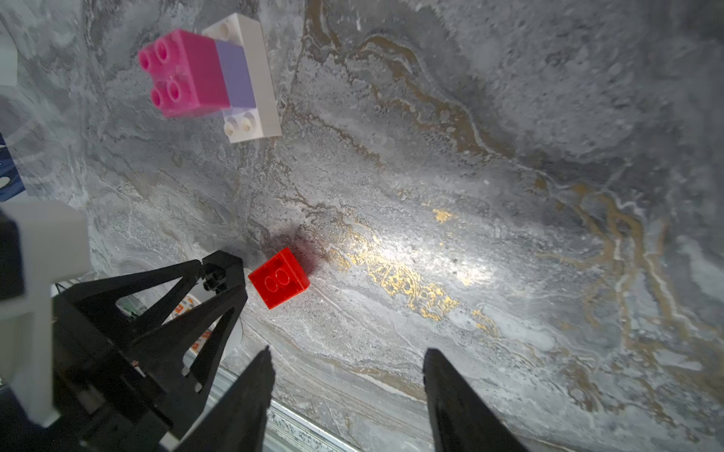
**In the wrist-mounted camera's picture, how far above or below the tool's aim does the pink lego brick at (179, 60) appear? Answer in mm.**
up: 98

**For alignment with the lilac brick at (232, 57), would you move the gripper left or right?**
left

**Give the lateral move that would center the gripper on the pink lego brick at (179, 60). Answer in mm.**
left: 82

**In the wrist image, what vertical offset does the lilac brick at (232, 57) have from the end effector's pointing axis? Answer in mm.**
up: 101

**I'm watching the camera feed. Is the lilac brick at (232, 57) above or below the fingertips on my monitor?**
above

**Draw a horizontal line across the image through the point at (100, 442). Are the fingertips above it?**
yes

